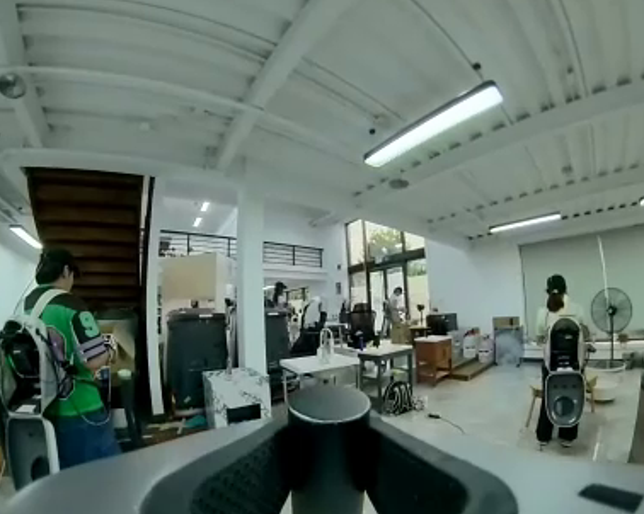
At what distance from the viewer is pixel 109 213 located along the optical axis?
2.465 metres

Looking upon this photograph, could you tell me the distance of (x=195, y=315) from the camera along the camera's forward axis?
2291 mm

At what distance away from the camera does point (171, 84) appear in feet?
4.399

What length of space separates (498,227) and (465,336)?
2.478 m

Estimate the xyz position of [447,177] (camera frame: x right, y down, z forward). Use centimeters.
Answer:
(158.9, -104.9, 310.8)

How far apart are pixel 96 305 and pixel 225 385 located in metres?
2.724

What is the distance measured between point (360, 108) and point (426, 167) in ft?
3.705

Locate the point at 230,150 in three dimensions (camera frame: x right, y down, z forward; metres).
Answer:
(-0.797, -0.959, 2.177)

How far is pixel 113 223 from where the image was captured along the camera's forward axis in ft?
8.555

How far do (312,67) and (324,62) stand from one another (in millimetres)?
90

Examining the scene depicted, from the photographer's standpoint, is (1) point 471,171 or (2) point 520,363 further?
(2) point 520,363

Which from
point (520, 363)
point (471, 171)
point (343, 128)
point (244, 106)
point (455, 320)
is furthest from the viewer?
point (455, 320)

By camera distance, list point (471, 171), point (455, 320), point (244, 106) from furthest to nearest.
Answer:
point (455, 320) > point (471, 171) > point (244, 106)

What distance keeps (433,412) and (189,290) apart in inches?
145.96

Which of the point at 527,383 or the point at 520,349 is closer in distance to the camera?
the point at 527,383

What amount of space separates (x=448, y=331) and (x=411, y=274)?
1.574m

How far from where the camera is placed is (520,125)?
6.254 feet

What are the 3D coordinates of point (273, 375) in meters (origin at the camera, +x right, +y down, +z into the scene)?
(-0.549, 1.314, 2.637)

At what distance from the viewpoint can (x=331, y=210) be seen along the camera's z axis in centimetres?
338.8

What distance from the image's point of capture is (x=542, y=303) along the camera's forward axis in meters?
4.509

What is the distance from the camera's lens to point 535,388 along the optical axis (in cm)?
186.8

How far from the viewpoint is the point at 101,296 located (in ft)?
9.559

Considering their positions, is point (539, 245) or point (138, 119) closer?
point (138, 119)
